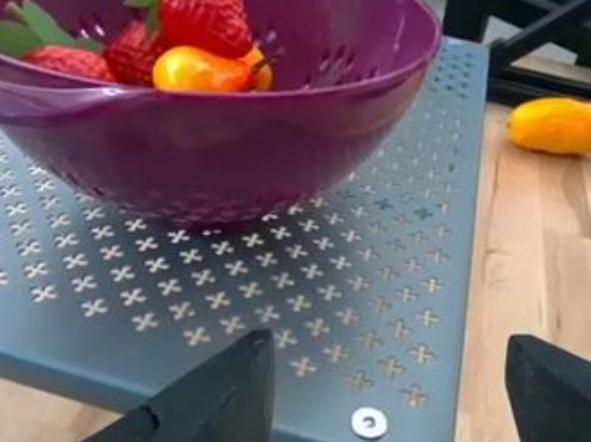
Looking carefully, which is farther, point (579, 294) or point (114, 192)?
point (579, 294)

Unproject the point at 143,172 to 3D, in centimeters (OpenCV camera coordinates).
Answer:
(-3.5, -1.1, 14.2)

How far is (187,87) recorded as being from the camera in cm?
19.6

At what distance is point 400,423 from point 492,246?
1.046 ft

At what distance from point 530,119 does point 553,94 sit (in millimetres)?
118

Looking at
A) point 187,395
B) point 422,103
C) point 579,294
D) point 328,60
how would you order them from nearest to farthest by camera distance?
point 187,395 < point 328,60 < point 422,103 < point 579,294

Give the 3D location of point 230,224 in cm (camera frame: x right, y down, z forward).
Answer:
(-2.2, 0.1, 20.6)

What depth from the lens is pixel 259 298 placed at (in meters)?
0.18

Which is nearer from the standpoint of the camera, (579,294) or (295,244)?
(295,244)

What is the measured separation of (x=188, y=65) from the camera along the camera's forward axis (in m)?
0.20

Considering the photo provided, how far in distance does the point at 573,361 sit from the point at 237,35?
0.16m

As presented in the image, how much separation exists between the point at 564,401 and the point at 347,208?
0.480 feet

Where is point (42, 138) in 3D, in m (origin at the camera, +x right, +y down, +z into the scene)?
(-0.056, -0.018, 0.136)

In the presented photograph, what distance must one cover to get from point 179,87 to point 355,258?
81mm

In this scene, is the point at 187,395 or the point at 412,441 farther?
the point at 412,441

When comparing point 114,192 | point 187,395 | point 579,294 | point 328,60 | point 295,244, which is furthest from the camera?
point 579,294

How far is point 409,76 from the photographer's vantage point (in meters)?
0.15

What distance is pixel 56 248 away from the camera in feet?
0.62

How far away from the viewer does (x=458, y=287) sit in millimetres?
192

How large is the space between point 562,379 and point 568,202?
46.5cm

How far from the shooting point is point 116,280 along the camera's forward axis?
0.18 metres

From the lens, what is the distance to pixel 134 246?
0.19m

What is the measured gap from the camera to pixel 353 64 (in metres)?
0.23
